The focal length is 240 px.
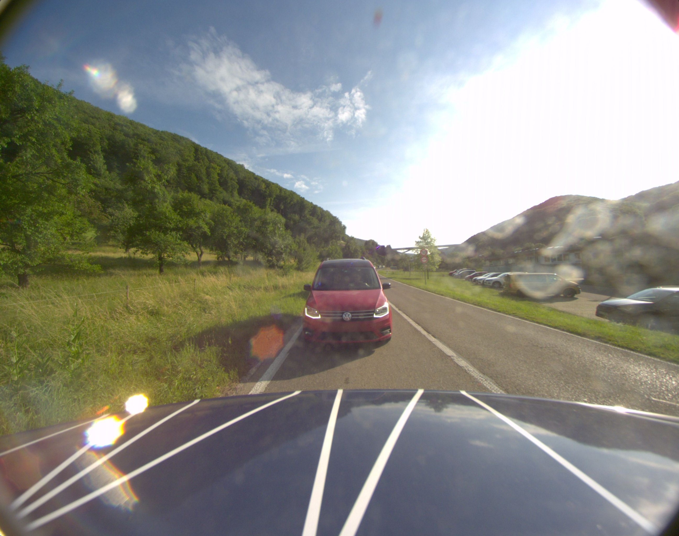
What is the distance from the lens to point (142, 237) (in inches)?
687

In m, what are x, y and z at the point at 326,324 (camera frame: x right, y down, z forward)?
(-0.26, 0.93, 4.17)

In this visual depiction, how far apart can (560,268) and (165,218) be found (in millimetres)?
57665

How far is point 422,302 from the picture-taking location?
1099 centimetres

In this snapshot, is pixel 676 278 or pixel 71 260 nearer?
pixel 71 260

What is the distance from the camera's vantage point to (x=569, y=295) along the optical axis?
60.2ft

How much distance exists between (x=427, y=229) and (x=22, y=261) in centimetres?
3900

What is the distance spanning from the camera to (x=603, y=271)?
82.9ft

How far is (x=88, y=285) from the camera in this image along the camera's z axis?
45.3 ft

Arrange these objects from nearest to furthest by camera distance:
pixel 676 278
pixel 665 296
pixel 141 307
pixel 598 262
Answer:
1. pixel 141 307
2. pixel 665 296
3. pixel 676 278
4. pixel 598 262

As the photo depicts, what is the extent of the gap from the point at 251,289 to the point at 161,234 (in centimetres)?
872

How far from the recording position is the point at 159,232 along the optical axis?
18.2m

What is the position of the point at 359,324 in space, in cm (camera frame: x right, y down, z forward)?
(32, 91, 408)

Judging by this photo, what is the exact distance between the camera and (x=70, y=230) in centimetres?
1175

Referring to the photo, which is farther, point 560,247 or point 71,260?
point 560,247

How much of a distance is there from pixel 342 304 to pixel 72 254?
16133 mm

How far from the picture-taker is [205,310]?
9.12 meters

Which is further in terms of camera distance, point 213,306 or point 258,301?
point 258,301

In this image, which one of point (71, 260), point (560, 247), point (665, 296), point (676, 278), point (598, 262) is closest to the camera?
point (665, 296)

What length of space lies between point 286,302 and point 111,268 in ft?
60.4

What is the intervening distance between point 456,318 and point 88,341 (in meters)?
8.97

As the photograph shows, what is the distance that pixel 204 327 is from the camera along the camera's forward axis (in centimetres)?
671

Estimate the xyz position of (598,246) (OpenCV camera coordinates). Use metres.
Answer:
(30.94, -2.84, 28.60)
